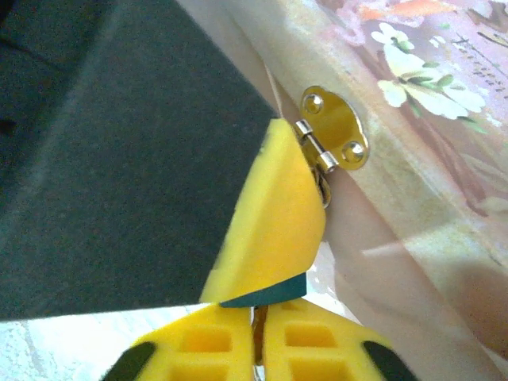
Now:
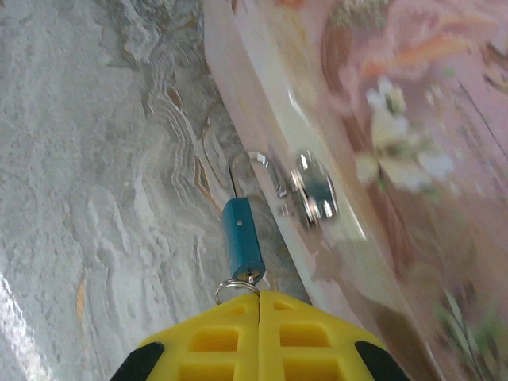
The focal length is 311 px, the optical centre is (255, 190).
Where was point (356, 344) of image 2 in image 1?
on the gripper
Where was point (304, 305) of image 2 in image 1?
on the gripper
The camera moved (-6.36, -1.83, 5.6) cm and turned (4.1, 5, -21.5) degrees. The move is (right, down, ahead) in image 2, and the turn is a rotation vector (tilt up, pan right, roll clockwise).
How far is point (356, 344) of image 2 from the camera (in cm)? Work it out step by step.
In image 1: it moves with the camera, so can't triangulate
Estimated depth: about 6.2 cm
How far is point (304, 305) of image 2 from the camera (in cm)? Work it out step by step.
In image 1: it moves with the camera, so can't triangulate
Estimated depth: about 8.1 cm
